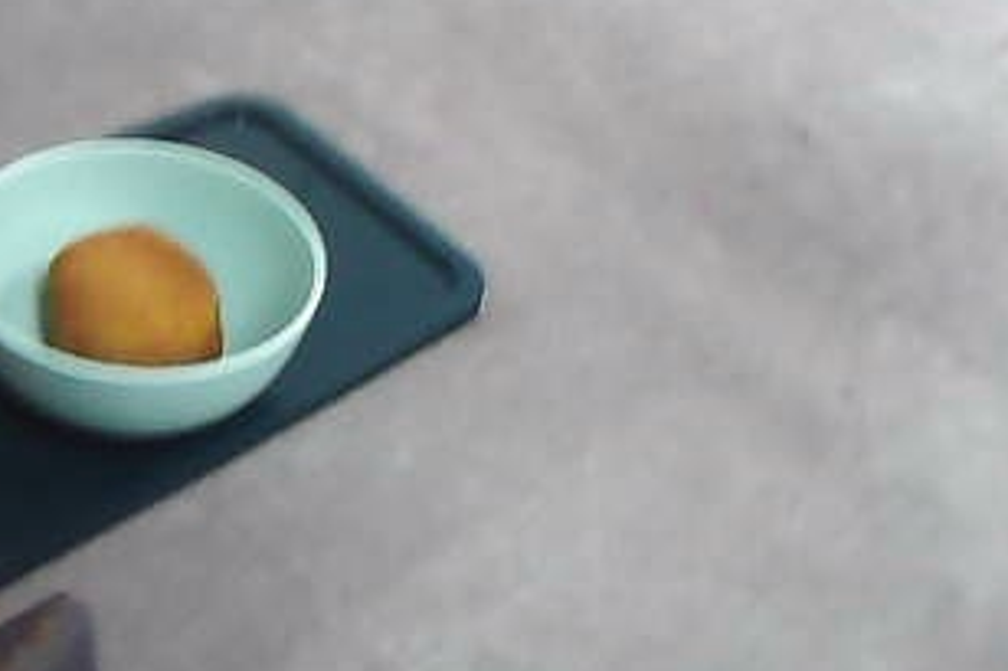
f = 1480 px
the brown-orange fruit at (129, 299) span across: 5.6 centimetres
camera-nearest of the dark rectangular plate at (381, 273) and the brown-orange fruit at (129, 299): the brown-orange fruit
